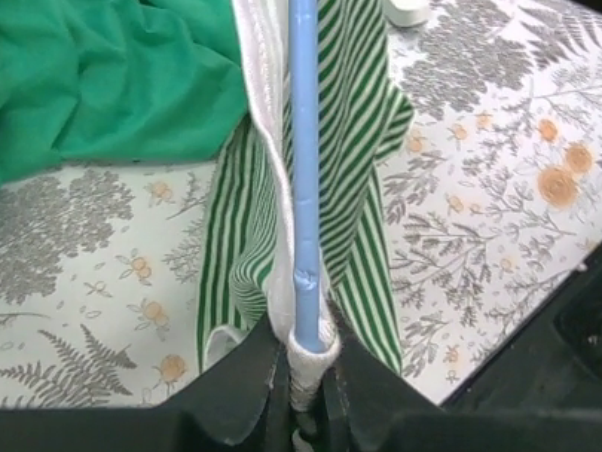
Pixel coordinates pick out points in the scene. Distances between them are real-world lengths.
Prompt: Report the point-to-point distance between the spot at pixel (85, 173) and the spot at pixel (485, 397).
Response: roughly 36.2 cm

Prompt: The spot at pixel (205, 121) is less than 70 cm from camera, true? Return a boolean.
Response: true

Prompt: Say the depth of the spot at pixel (234, 128).
Response: roughly 47.0 cm

Prompt: Determine the distance from the spot at pixel (143, 265) to the spot at pixel (162, 250).
Response: roughly 1.8 cm

Prompt: What depth does the camera see the spot at pixel (85, 173) at?
Response: roughly 44.5 cm

